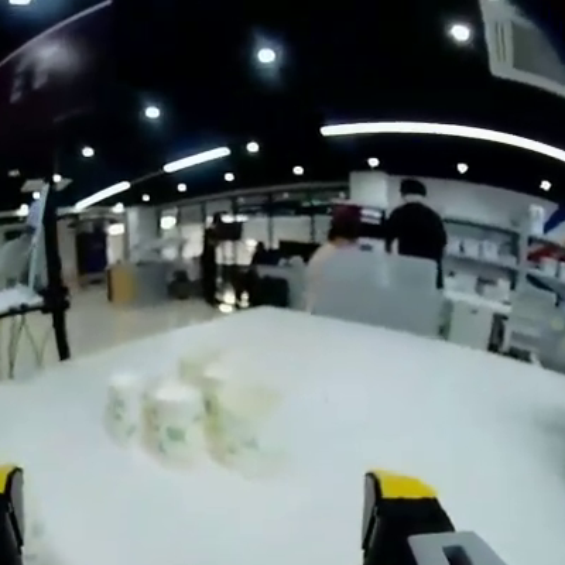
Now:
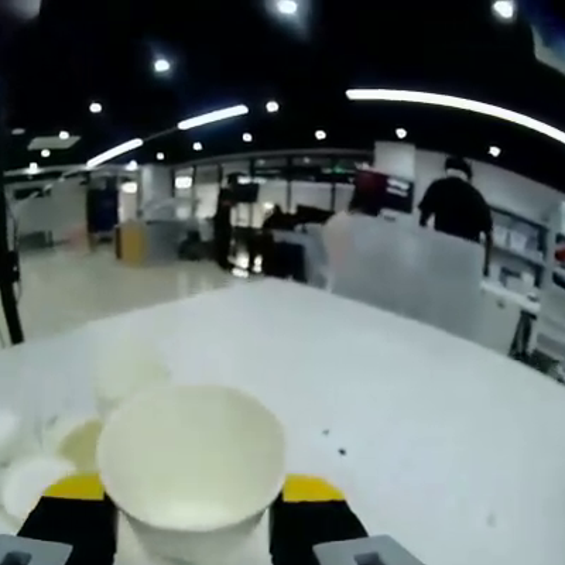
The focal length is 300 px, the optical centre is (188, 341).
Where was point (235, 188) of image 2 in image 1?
[219, 227]
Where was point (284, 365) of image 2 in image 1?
[284, 359]
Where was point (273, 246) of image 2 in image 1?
[258, 281]
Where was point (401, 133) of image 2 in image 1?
[374, 162]
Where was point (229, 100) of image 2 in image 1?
[212, 143]
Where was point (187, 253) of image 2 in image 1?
[175, 293]
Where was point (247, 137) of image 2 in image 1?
[230, 177]
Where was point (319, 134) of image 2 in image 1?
[297, 170]
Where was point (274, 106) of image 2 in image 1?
[255, 147]
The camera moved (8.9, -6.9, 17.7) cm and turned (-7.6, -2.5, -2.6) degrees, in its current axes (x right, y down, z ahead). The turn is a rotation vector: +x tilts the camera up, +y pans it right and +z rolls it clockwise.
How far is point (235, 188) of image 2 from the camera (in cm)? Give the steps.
Match in image 1: (219, 227)
Lens distortion: too large to triangulate
Depth by eye ≈ 428.8 cm
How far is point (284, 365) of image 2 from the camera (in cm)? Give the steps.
Match in image 1: (284, 359)
Lens distortion: small
Without the rotation = (284, 359) rotated by (7.6, 2.5, 2.6) degrees = (299, 324)
Disparity in y = 324 − 365 = -41 px
Pixels from centre = 324 − 341 = -17 px
Depth = (focal length × move down − pixels from centre × move ahead) ÷ disparity = (300 × (-6.9) − (-17) × 17.7) ÷ (-41) = (-2070 − (-300.9)) ÷ (-41) = -1769.1 ÷ (-41) = 43.1 cm
